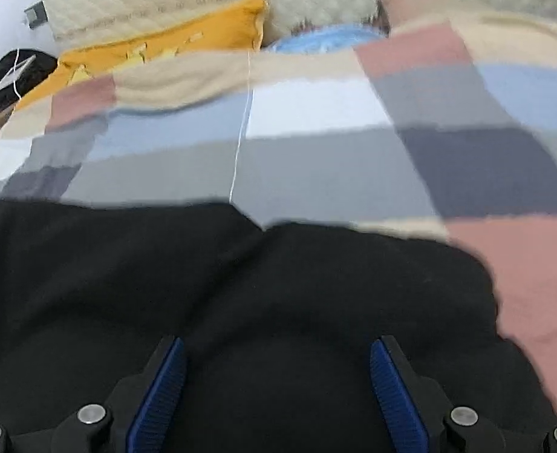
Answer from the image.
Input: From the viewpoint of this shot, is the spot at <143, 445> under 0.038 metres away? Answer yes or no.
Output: no
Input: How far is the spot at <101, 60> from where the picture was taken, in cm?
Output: 75.1 centimetres
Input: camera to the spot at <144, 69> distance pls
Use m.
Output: 0.609 metres
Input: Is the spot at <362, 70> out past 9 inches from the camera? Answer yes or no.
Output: yes
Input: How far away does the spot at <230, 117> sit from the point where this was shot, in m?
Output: 0.517 metres
